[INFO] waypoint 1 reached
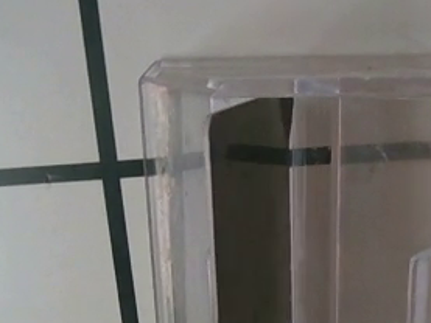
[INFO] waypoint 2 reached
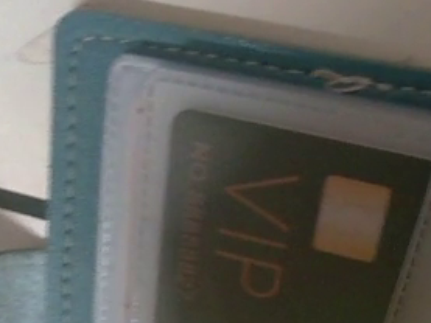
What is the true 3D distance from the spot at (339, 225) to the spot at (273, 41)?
approximately 0.028 m

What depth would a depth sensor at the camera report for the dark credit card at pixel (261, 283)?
approximately 0.087 m

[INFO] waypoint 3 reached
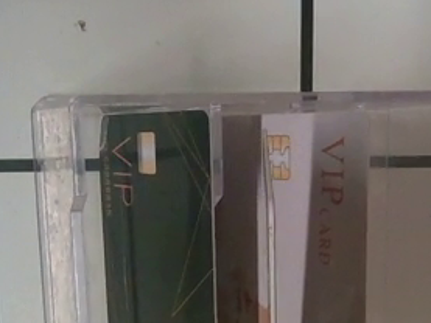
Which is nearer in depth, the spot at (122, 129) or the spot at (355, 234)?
the spot at (355, 234)

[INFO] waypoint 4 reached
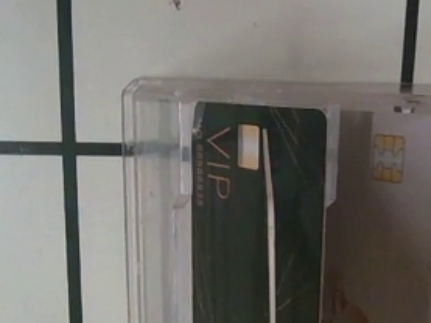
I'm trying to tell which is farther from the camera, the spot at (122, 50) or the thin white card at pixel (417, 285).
the spot at (122, 50)

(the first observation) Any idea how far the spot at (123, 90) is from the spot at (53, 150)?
approximately 0.020 m

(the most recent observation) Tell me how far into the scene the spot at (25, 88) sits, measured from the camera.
approximately 0.182 m

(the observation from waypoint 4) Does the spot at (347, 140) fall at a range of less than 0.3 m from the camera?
yes

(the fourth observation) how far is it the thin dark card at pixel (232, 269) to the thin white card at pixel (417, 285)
approximately 0.045 m

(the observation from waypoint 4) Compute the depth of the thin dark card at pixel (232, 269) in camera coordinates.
approximately 0.151 m

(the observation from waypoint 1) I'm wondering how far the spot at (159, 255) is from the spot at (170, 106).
approximately 0.034 m

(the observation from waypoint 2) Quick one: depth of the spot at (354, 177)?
approximately 0.080 m

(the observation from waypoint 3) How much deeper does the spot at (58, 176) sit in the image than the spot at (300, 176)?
approximately 0.043 m

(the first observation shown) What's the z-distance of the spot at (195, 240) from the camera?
approximately 0.139 m

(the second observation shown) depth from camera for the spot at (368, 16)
approximately 0.084 m

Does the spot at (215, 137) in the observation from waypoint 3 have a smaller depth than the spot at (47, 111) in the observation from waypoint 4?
yes

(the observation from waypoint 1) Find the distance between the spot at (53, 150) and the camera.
approximately 0.139 m

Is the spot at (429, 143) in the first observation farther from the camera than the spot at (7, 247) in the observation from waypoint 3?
no

